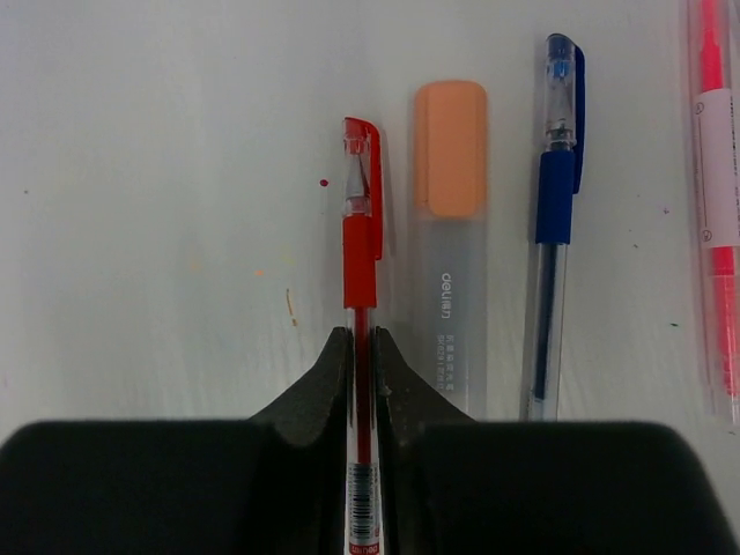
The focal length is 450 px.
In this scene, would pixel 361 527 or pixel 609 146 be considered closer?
pixel 361 527

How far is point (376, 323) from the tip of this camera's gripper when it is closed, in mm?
8

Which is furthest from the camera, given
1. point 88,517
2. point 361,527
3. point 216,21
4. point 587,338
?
point 216,21

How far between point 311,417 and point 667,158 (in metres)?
0.140

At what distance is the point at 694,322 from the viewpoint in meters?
0.141

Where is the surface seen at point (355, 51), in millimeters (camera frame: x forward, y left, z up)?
(160, 4, 81)

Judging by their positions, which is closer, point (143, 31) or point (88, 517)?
point (88, 517)

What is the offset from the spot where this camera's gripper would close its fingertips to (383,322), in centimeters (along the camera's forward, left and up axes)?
(0.4, -0.7, 0.6)

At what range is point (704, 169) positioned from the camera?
14.1 cm

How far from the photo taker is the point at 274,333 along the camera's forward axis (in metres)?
0.158

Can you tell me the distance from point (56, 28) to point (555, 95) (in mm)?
189

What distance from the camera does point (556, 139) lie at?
0.473 feet

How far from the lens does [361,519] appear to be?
0.410ft

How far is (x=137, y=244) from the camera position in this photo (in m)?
0.166

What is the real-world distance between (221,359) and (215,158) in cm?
7.2

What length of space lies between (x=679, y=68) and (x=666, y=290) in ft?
0.238

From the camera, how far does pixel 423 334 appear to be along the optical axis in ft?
0.496

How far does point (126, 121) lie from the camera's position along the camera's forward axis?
169 mm

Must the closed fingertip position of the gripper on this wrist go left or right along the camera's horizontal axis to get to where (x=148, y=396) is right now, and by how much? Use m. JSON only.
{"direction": "left", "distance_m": 0.078}

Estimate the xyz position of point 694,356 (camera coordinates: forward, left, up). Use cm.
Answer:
(14.1, -10.3, -2.5)

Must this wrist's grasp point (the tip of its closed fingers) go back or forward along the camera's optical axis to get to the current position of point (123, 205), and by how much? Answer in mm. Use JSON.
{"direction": "forward", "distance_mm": 19}

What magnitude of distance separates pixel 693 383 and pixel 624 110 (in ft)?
0.296

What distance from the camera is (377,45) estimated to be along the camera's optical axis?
0.521ft

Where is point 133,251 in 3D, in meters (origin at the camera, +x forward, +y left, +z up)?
(0.166, 0.087, 0.010)

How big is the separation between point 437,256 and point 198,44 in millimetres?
119

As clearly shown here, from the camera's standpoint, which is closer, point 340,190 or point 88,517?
point 88,517

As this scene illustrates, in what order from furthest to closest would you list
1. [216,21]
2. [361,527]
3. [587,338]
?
[216,21], [587,338], [361,527]
